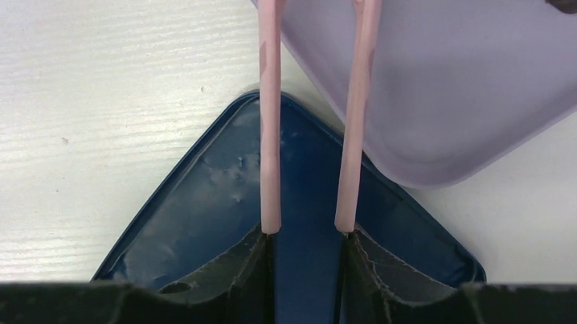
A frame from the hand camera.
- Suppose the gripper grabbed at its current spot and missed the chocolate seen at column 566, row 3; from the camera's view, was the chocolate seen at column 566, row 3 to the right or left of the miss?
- right
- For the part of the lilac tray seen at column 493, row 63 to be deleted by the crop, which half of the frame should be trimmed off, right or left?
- right
